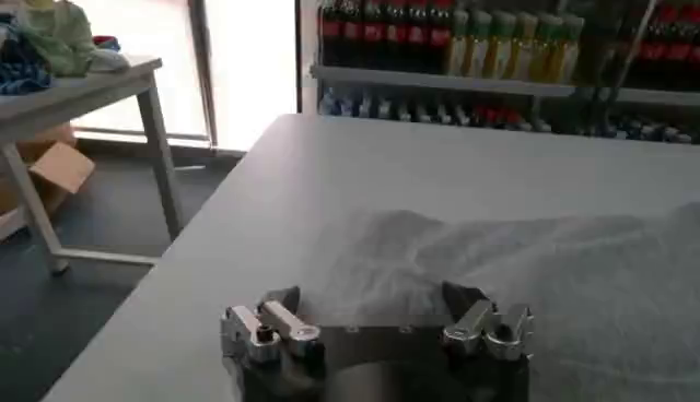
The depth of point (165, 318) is 0.211m.
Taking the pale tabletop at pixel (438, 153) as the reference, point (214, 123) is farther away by 1.600m.
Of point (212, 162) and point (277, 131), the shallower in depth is point (277, 131).
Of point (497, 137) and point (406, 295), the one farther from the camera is point (497, 137).
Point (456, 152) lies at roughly 0.461m from the camera.
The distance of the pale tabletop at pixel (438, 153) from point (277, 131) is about 0.214m.
